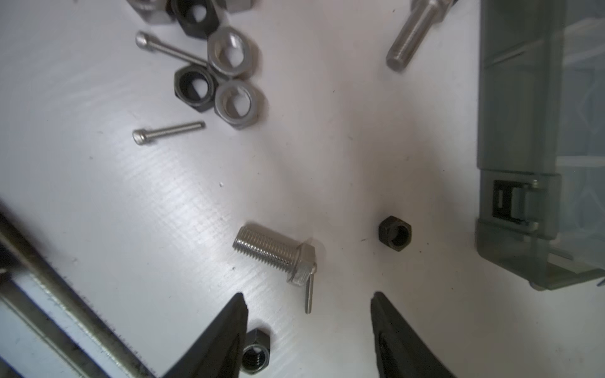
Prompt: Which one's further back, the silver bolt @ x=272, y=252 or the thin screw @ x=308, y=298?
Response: The thin screw is more distant.

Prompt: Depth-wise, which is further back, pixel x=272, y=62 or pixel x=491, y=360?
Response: Farther: pixel x=491, y=360

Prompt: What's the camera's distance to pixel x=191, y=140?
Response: Close to 128 mm.

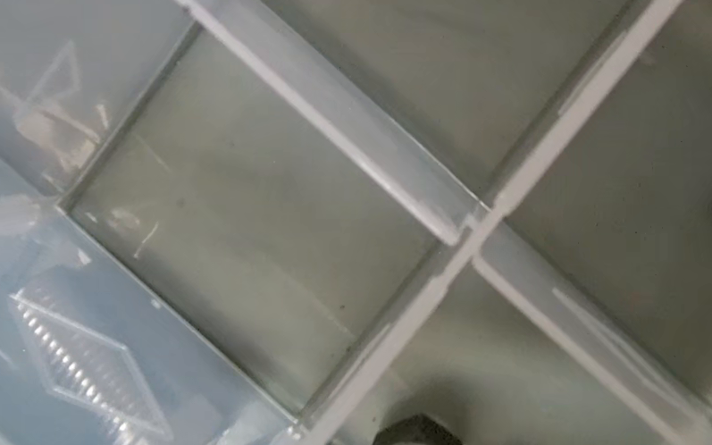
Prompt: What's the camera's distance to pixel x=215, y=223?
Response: Close to 147 mm.

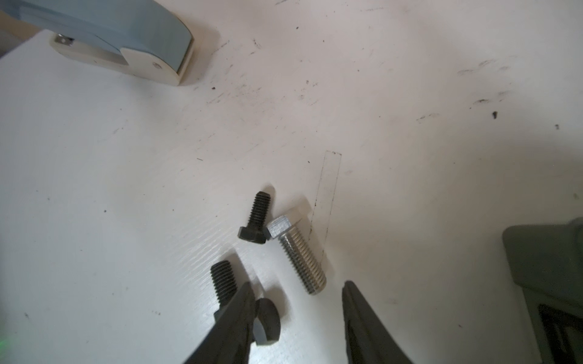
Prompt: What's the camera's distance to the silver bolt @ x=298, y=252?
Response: Close to 128 mm.

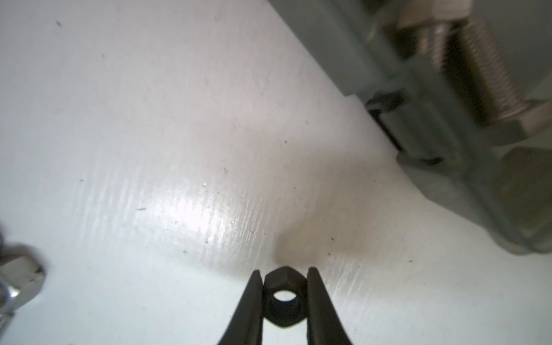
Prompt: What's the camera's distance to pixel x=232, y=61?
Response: Close to 94 mm.

